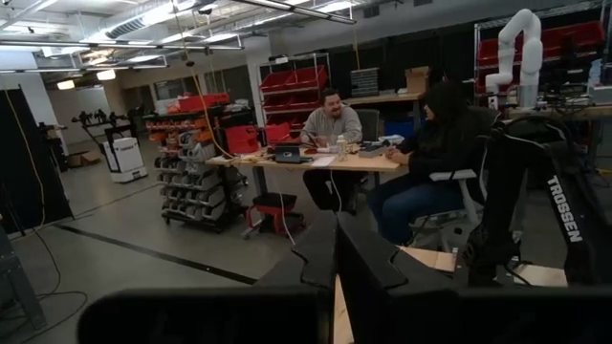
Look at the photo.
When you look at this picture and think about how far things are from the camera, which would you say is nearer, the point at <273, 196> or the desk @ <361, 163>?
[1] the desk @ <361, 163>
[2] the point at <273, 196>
[1] the desk @ <361, 163>
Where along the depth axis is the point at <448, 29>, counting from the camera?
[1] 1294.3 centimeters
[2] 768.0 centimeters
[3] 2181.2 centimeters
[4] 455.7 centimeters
[4] 455.7 centimeters
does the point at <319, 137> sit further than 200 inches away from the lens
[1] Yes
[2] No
[2] No
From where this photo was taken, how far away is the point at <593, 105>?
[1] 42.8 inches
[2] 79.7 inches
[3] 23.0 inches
[2] 79.7 inches
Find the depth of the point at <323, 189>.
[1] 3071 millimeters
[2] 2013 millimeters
[1] 3071 millimeters
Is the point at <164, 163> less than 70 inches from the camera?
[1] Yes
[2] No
[2] No
